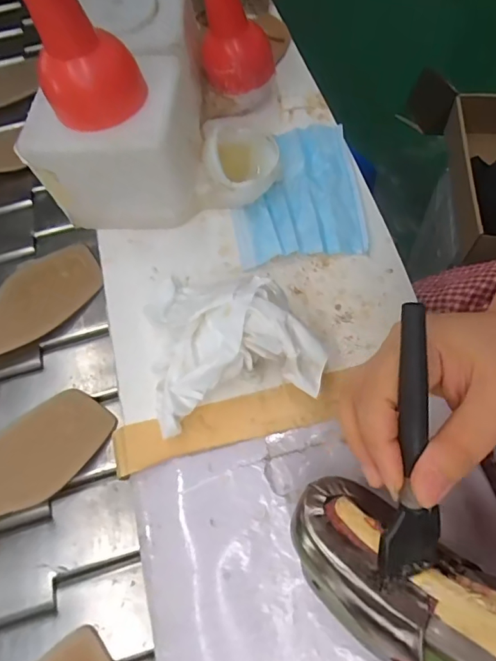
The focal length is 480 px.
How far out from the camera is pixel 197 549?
356 millimetres

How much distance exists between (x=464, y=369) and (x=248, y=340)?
0.506ft

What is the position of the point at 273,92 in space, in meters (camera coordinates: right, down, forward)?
(0.027, -0.257, 0.478)

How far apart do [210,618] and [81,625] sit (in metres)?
0.113

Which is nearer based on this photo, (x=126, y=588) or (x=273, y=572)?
(x=273, y=572)

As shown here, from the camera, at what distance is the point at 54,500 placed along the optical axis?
0.427m

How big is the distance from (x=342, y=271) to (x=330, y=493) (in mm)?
188

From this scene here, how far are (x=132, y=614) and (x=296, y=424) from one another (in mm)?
184

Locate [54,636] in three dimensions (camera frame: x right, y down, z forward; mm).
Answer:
(-138, 217, 396)

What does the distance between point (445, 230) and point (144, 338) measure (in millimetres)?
616

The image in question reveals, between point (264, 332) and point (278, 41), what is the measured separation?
368 mm

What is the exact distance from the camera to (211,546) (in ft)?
1.164

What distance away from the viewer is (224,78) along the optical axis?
0.428 metres

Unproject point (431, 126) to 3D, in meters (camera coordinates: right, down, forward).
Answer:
(0.359, -0.398, 0.854)

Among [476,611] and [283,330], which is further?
[283,330]

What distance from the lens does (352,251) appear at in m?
0.411

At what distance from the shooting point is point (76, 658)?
38.8 cm

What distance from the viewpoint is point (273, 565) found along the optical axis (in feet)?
1.138

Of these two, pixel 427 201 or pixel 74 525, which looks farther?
pixel 427 201

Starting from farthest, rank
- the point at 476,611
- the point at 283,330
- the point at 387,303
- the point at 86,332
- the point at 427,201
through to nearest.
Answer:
the point at 427,201
the point at 86,332
the point at 387,303
the point at 283,330
the point at 476,611

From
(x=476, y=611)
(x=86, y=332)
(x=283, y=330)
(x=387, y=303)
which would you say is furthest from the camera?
(x=86, y=332)

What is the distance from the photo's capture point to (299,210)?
42.3cm

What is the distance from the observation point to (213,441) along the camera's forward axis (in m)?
0.371
